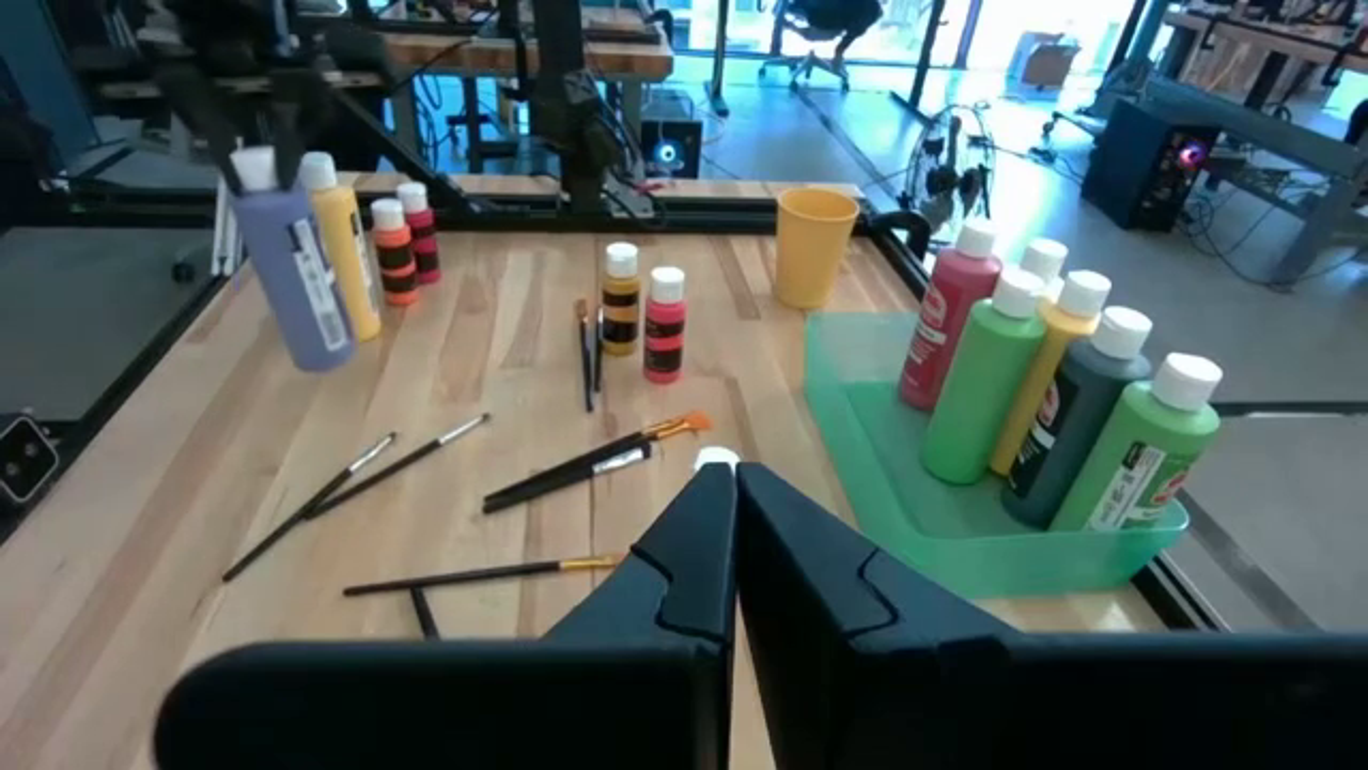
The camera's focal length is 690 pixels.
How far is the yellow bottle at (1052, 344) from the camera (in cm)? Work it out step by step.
True span ≈ 12.4 cm
Opposite edges: (998, 434), (1095, 273)
Span in the image = √((1095 - 998)² + (434 - 273)²) = 188 px
Depth = focal length × true span / span in the image = 690 × 12.4 / 188 = 45.5 cm
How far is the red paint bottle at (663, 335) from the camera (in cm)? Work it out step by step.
True span ≈ 9.9 cm
Opposite edges: (659, 382), (669, 269)
Span in the image = √((669 - 659)² + (382 - 269)²) = 113 px
Depth = focal length × true span / span in the image = 690 × 9.9 / 113 = 60.5 cm
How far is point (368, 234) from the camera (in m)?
0.801
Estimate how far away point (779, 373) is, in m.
0.624
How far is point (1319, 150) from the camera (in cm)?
252.0
